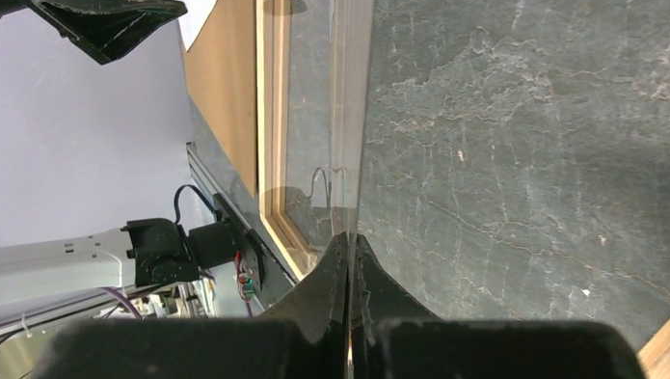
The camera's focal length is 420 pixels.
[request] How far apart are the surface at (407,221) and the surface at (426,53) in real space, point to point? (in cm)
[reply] 9.8 centimeters
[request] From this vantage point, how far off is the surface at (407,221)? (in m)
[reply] 0.250 meters
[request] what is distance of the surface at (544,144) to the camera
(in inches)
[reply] 6.3 inches
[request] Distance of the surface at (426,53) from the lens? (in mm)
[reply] 204 millimeters
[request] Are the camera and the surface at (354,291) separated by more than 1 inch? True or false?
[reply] true
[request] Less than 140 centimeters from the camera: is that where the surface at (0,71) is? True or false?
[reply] true
